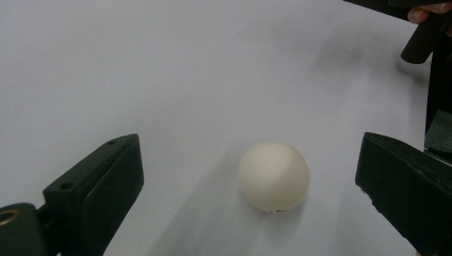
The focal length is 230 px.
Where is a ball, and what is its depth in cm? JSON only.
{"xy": [273, 176], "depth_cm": 12.0}
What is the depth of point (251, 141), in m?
0.172
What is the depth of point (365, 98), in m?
0.222
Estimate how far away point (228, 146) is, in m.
0.166
